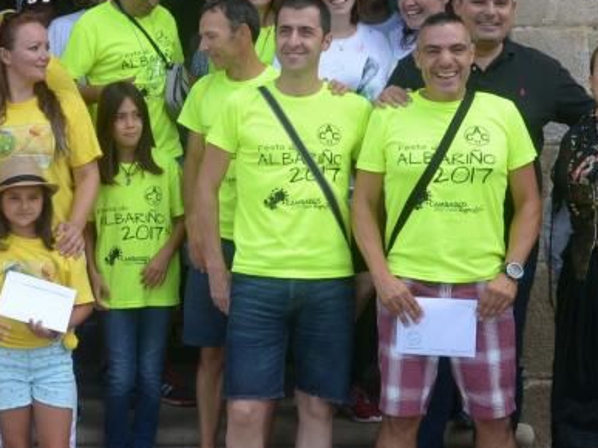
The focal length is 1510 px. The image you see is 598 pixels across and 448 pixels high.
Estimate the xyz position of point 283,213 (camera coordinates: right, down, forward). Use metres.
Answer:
(-0.05, -0.03, 5.17)

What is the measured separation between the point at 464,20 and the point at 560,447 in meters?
1.53

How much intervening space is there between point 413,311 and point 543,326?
1486 mm

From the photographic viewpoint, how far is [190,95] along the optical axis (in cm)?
565

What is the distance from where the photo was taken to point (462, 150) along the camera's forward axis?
5.04 meters

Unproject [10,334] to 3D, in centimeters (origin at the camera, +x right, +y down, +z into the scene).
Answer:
(-99, 38, 516)

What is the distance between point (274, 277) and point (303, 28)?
85cm

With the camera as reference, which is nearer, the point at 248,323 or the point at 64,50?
the point at 248,323

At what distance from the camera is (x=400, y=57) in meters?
6.07

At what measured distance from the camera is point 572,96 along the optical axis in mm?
5651

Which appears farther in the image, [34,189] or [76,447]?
[76,447]

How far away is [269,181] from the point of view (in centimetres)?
516

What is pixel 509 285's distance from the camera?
5034 mm

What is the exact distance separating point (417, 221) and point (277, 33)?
0.82m

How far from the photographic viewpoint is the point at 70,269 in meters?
5.26

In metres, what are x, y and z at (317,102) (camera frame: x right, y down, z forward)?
(0.06, -0.42, 5.25)

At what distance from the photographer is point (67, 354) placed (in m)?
5.26

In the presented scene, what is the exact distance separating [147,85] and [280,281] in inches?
47.2

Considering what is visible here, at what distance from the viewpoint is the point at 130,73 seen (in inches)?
234

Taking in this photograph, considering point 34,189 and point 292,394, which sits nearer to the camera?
point 34,189

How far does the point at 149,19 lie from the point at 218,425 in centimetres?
167
